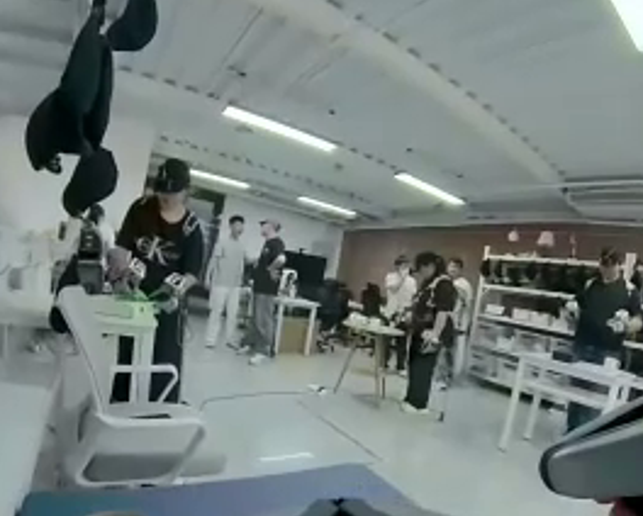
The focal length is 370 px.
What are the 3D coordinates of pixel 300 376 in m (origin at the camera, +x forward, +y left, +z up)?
(3.656, 0.221, -1.230)

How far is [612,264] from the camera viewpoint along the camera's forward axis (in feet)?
7.494

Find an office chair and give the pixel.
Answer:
[140,417]

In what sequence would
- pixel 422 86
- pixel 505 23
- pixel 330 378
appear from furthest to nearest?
pixel 330 378
pixel 422 86
pixel 505 23

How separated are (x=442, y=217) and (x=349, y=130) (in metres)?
1.922

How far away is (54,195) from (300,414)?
12.505 ft

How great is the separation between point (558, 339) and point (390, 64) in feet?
11.039

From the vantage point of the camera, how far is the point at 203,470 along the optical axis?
3.372 ft

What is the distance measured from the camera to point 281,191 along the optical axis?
5.056 metres

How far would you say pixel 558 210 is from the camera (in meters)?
4.183

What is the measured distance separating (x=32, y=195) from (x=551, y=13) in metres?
5.087

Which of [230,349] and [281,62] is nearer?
[281,62]

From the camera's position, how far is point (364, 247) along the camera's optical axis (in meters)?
5.447

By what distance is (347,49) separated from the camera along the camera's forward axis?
98.26 inches

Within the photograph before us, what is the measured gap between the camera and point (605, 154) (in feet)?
9.888

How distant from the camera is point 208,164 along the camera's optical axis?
5.124 m

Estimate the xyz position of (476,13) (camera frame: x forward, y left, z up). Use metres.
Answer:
(2.050, -0.956, 1.587)

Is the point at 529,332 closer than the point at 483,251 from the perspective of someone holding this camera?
Yes
